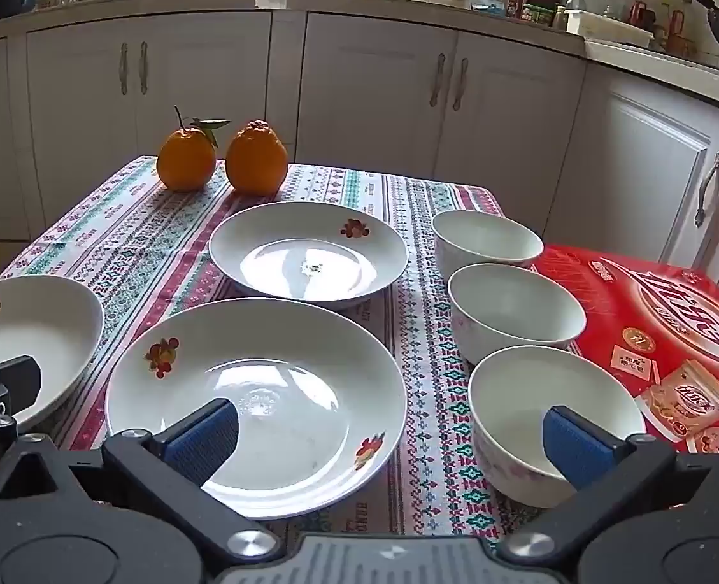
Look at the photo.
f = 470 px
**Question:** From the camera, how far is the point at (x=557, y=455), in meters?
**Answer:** 0.11 m

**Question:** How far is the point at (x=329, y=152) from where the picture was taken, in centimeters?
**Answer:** 116 cm

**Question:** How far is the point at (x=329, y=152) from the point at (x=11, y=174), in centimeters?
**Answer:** 97 cm

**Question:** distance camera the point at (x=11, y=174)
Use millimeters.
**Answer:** 1108 mm

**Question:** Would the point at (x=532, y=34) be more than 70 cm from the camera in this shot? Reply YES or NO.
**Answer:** YES

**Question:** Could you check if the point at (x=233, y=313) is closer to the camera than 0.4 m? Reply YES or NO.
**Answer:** YES

